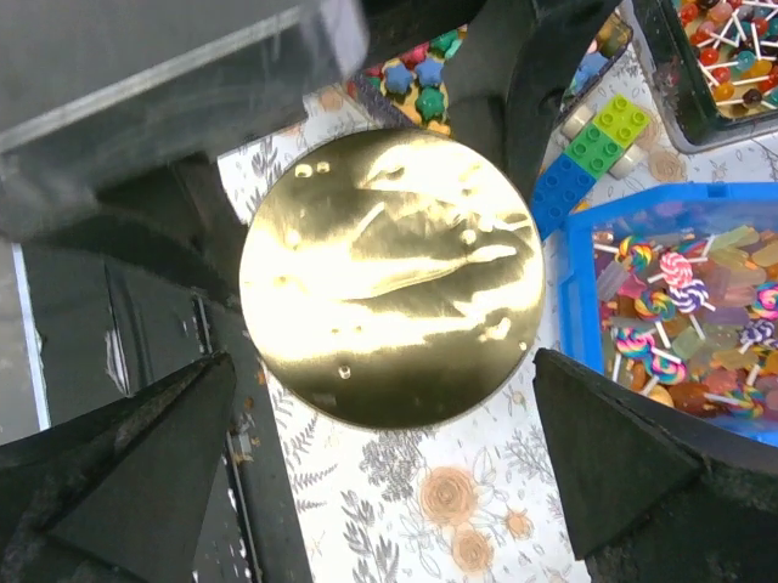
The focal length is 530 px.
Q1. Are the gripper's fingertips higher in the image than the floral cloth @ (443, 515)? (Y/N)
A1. Y

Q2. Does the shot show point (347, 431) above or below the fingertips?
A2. below

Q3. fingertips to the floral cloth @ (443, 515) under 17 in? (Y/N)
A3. Y

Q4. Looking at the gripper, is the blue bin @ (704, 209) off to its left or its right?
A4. right

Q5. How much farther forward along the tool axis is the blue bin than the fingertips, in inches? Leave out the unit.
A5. 6.3

